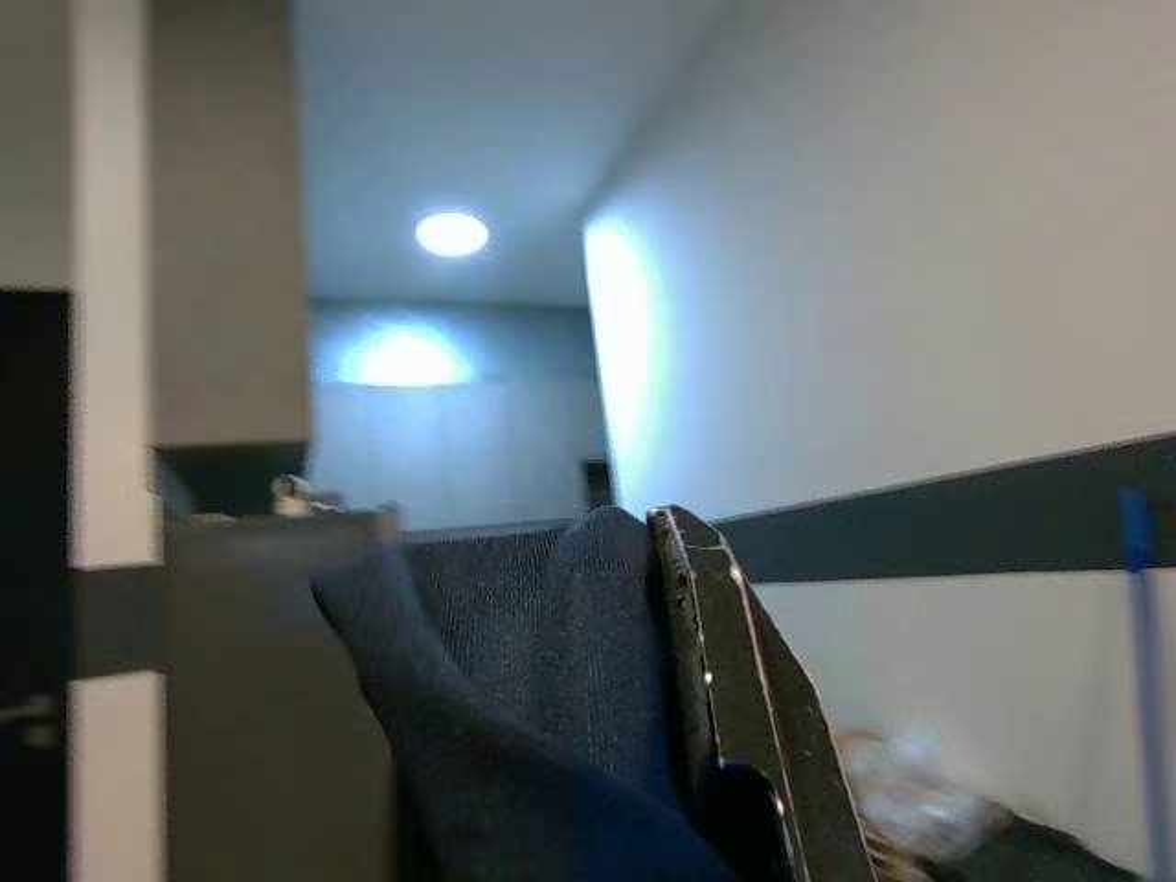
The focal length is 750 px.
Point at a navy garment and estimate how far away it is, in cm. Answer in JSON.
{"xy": [511, 656], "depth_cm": 8.3}
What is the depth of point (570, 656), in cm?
8.1
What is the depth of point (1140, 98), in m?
0.85
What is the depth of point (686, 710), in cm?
7.3
